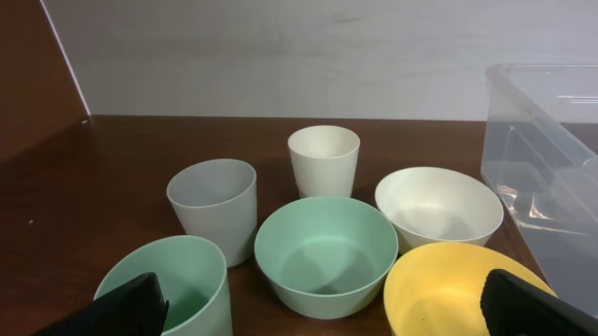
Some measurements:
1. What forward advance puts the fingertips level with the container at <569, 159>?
Measured along the approach axis, the fingertips are short of the container at <569, 159> by 142 mm.
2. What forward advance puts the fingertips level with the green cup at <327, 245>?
Measured along the approach axis, the fingertips are short of the green cup at <327, 245> by 195 mm.
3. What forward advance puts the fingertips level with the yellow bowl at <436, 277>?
Measured along the approach axis, the fingertips are short of the yellow bowl at <436, 277> by 140 mm.
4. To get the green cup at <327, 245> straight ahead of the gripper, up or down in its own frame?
In the tool frame, pointing straight at the green cup at <327, 245> requires the gripper to move down.
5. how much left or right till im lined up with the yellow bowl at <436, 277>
The lateral move that lines the hand up with the yellow bowl at <436, 277> is 92 mm to the right.
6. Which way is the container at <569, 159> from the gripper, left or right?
The container at <569, 159> is positioned to the gripper's right.
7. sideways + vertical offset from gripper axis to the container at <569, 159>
The sideways and vertical offset from the gripper's axis to the container at <569, 159> is 170 mm to the right and 23 mm down.
